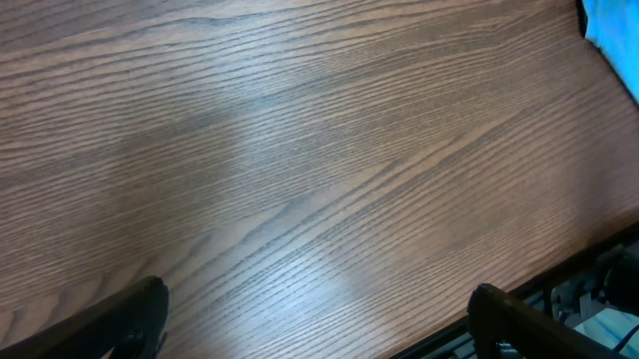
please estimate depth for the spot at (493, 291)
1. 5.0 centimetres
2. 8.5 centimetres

2

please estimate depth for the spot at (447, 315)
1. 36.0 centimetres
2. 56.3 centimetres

1

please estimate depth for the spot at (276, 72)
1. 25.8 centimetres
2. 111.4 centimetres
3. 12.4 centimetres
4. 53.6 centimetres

1

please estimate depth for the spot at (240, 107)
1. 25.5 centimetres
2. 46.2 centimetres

1

